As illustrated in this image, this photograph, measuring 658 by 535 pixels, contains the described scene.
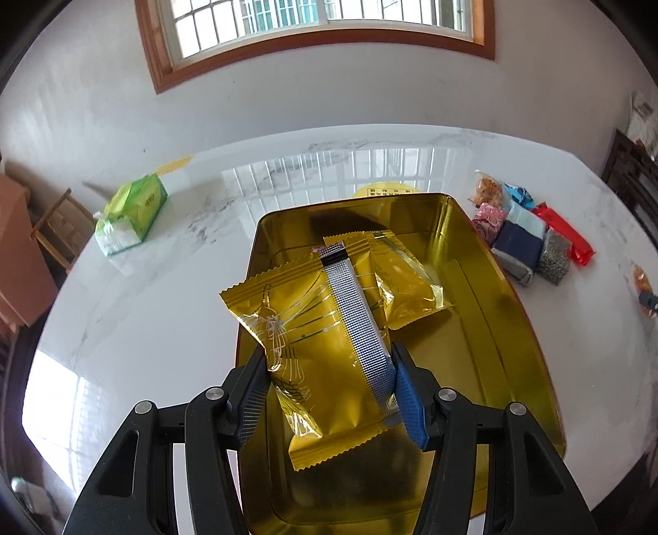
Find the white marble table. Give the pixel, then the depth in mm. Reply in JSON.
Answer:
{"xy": [164, 321], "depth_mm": 211}

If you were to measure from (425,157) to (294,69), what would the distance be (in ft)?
2.603

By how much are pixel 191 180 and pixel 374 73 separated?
2.829 ft

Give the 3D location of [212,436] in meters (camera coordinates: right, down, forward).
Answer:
(-0.032, 0.044, 0.054)

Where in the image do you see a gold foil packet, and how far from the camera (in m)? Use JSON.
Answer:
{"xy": [316, 350], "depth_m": 0.101}

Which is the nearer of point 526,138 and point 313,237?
point 313,237

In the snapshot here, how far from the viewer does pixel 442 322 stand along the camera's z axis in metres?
0.183

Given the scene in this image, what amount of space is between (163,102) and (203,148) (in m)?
0.325

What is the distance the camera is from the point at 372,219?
223 millimetres

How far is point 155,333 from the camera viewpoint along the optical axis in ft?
0.666

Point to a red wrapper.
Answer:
[571, 234]

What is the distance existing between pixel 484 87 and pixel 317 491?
1407 mm

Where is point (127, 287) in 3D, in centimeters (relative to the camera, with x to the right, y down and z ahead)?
(-25.9, 1.2, 24.8)

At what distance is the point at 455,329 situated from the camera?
17.8 centimetres

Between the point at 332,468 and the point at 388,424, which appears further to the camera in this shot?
the point at 332,468

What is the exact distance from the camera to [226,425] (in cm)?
6.4

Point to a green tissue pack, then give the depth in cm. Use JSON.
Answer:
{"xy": [131, 214], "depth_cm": 28.0}

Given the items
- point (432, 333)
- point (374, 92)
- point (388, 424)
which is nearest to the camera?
point (388, 424)

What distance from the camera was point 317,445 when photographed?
92 mm

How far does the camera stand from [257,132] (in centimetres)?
93.8

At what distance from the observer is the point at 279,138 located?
470mm

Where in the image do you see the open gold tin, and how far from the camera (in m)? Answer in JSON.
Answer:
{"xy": [485, 296], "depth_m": 0.172}
